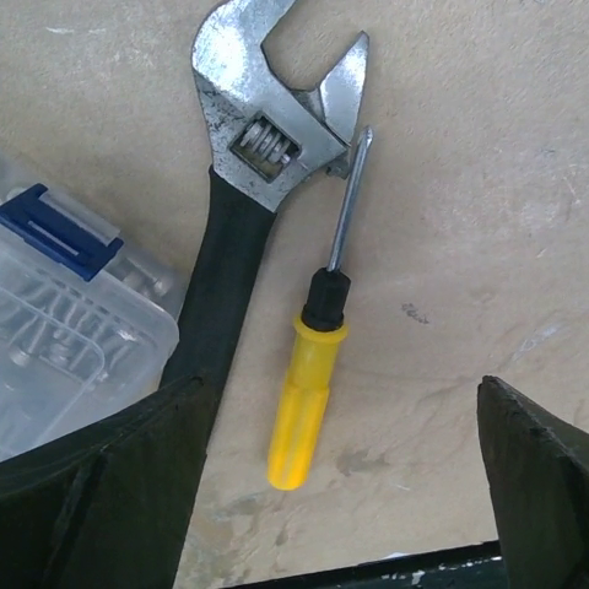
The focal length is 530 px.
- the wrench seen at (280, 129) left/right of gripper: left
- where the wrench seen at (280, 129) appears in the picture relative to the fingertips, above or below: above
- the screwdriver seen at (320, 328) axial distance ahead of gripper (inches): 1.2
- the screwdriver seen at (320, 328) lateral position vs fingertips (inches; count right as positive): -0.4
